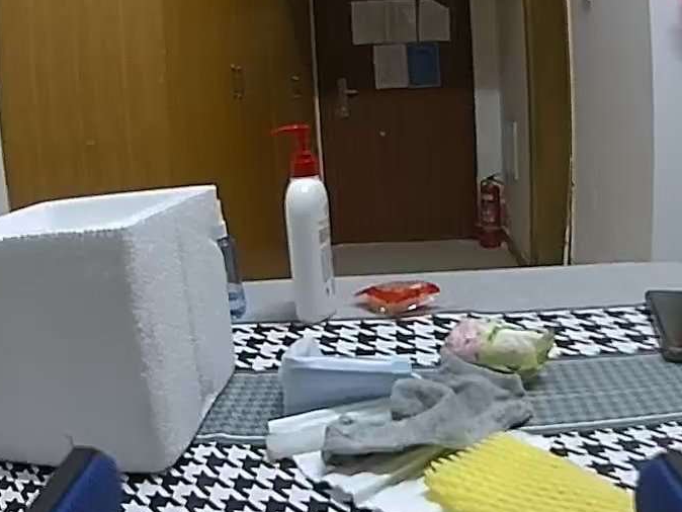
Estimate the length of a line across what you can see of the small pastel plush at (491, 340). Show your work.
Real size ≈ 7.9 cm
Endpoints: (453, 328), (546, 359)
Apparent size = √((546 − 453)² + (359 − 328)²) = 98 px
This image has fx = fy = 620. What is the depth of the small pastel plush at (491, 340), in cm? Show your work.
Distance from the camera = focal length × real size / apparent size = 620 × 7.9 / 98 = 50.0 cm
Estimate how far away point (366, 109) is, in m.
4.041
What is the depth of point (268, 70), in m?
2.771
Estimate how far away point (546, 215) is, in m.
3.018
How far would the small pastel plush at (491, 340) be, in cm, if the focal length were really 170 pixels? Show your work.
Distance from the camera = focal length × real size / apparent size = 170 × 7.9 / 98 = 13.7 cm
